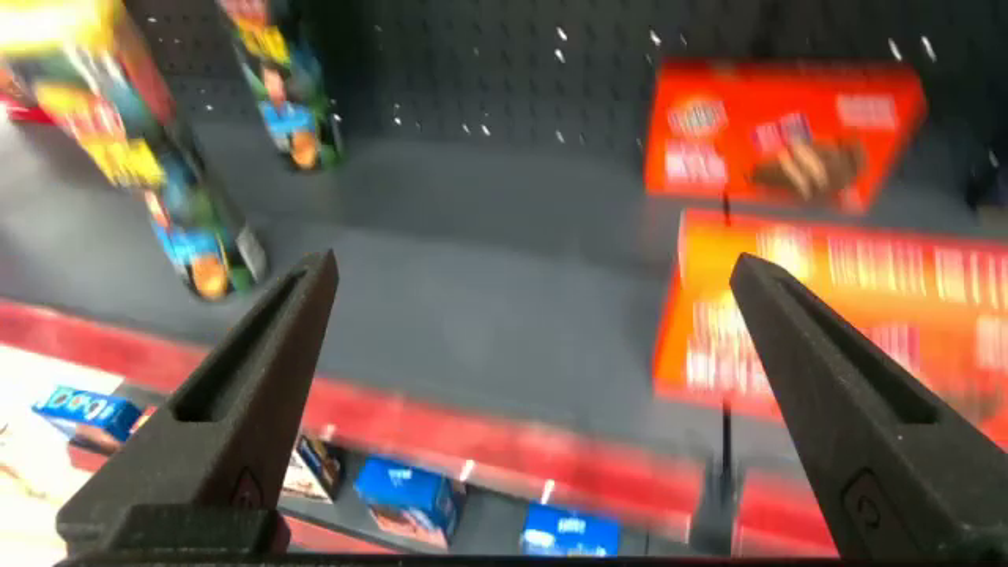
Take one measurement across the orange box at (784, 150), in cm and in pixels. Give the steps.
Physical size ≈ 10.9 cm
Edge pixels: (784, 201), (785, 66)
Apparent size = sqrt((785 - 784)^2 + (201 - 66)^2) = 135 px
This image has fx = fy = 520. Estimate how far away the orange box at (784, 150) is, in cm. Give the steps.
Depth = focal length * physical size / apparent size = 520 * 10.9 / 135 = 42.0 cm
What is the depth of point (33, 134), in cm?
62.2
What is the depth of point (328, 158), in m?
0.516
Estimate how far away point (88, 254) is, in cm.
45.4
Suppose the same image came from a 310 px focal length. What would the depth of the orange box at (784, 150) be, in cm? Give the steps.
Depth = focal length * physical size / apparent size = 310 * 10.9 / 135 = 25.0 cm
